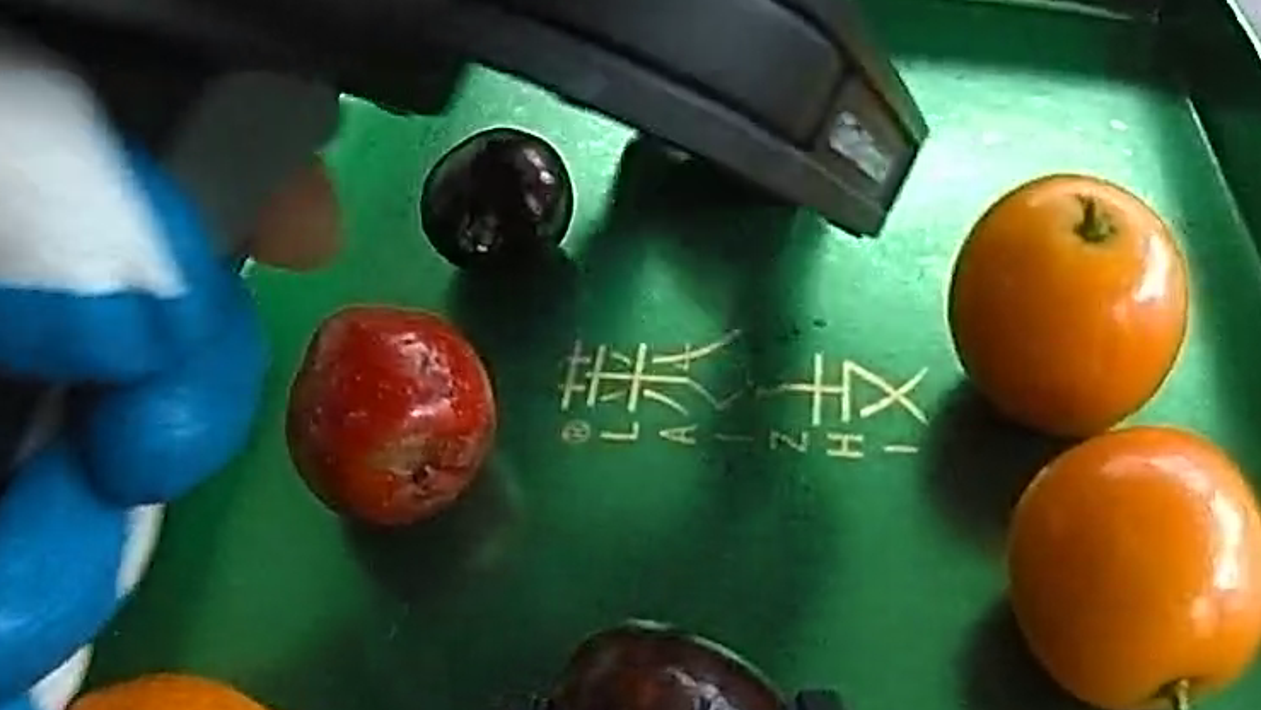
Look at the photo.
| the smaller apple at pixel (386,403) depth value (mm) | 148 |
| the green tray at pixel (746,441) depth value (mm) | 170 |
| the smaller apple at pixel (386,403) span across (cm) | 3.2 |
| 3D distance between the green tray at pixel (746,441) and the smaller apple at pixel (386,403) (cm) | 5.8 |
